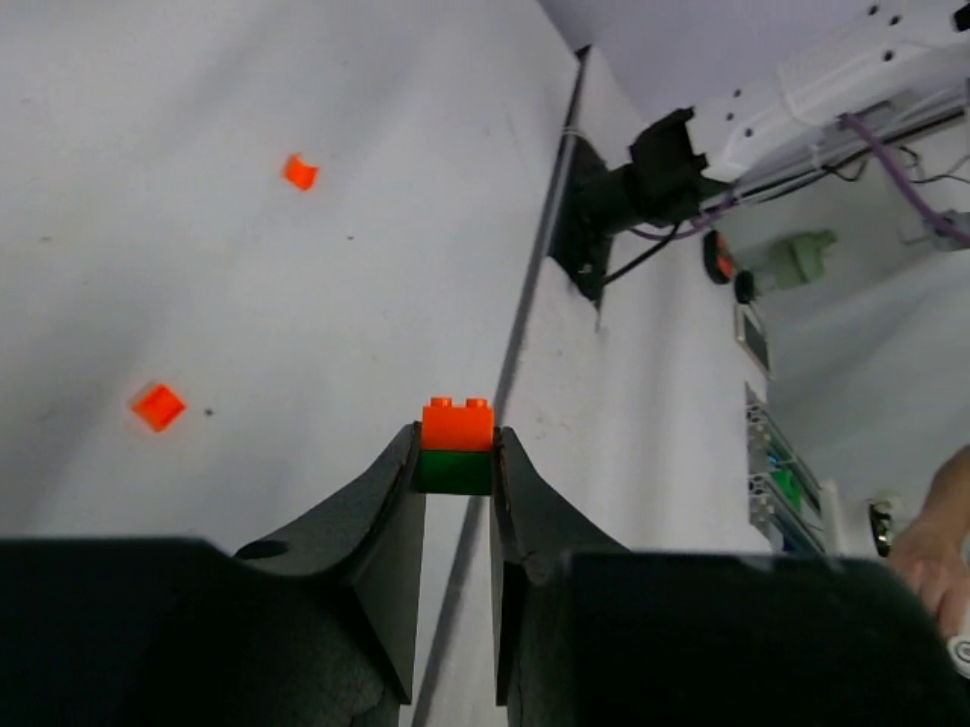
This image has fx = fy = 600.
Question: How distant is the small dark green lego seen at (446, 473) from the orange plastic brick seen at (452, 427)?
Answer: Around 1.0 cm.

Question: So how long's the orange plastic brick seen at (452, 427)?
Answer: Around 1.5 cm.

